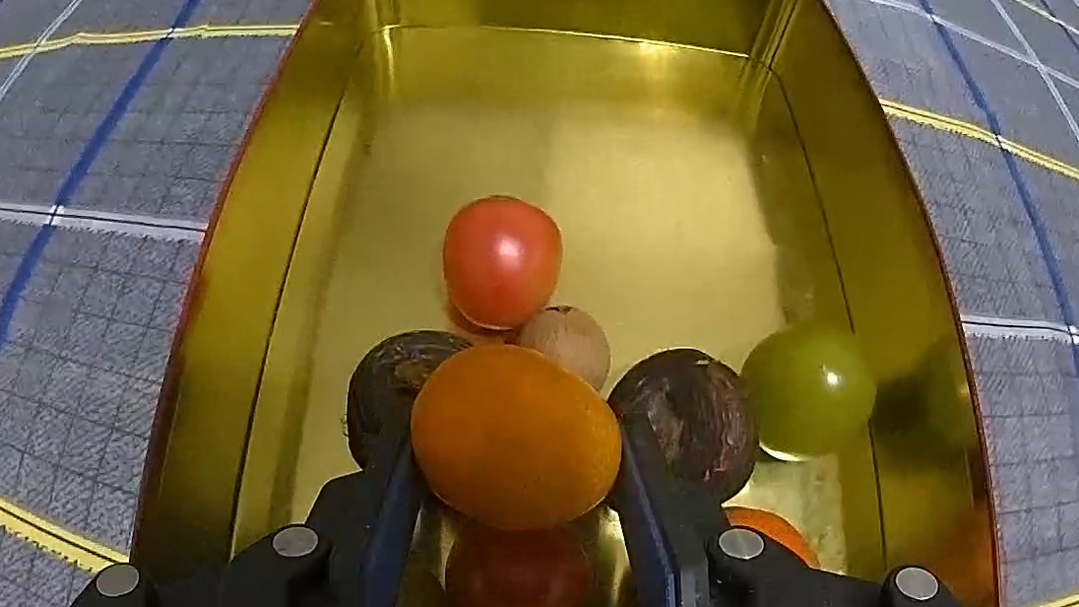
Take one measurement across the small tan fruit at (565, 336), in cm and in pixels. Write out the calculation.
True span ≈ 2.1 cm
Edge pixels: (534, 318), (610, 363)
Span in the image = √((610 - 534)² + (363 - 318)²) = 88 px
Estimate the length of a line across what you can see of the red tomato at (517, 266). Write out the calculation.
True span ≈ 3.0 cm
Edge pixels: (442, 266), (560, 266)
Span in the image = 560 - 442 = 118 px
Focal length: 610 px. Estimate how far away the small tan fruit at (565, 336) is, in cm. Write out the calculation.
Depth = focal length · true span / span in the image = 610 · 2.1 / 88 = 14.6 cm
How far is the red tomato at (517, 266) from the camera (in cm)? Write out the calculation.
Depth = focal length · true span / span in the image = 610 · 3.0 / 118 = 15.5 cm
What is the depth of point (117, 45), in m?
0.237
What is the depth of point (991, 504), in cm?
9.3
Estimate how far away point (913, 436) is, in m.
0.129
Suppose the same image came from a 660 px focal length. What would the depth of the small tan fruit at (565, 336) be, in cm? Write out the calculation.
Depth = focal length · true span / span in the image = 660 · 2.1 / 88 = 15.8 cm
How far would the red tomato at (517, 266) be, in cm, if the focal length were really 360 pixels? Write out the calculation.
Depth = focal length · true span / span in the image = 360 · 3.0 / 118 = 9.2 cm
